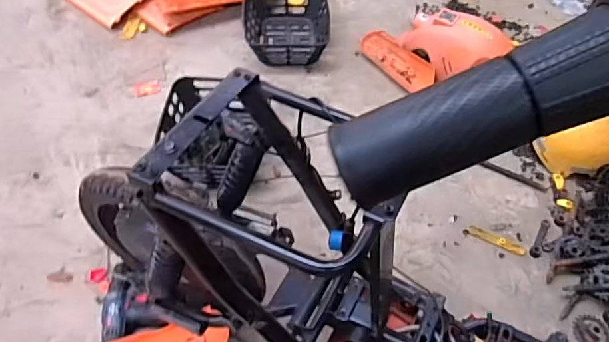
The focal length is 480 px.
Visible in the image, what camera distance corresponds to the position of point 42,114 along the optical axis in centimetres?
153.0

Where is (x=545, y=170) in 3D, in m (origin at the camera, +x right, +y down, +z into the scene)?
(0.732, -0.001, 1.370)

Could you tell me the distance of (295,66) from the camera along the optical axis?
1.649 m

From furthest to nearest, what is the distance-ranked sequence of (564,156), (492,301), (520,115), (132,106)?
1. (132,106)
2. (564,156)
3. (492,301)
4. (520,115)

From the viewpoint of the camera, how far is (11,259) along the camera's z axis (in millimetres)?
1231

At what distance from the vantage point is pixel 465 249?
121.5 centimetres

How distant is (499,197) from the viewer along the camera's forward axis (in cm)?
132.9

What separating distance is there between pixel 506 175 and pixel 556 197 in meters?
0.156

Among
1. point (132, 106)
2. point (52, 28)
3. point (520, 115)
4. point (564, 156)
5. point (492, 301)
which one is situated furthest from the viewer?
point (52, 28)

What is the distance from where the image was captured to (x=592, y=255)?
116.4 centimetres

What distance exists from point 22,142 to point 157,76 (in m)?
0.425

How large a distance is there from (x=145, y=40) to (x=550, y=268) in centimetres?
150.3

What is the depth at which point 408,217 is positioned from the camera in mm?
1266

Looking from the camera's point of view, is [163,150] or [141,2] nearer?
[163,150]

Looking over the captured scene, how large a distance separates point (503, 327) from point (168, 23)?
1.509 metres

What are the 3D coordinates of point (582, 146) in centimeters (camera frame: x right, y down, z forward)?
(82.2, -7.1, 131.8)

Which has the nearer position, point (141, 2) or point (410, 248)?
point (410, 248)

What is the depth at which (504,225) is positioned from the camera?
1263mm

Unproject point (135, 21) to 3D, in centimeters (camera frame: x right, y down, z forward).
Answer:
(-58.5, -53.1, 178.7)

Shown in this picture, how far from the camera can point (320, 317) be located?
0.786m

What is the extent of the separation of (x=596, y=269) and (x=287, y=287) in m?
0.831

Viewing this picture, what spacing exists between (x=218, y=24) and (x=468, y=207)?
1.130m

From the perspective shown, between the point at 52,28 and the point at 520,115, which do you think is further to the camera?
the point at 52,28
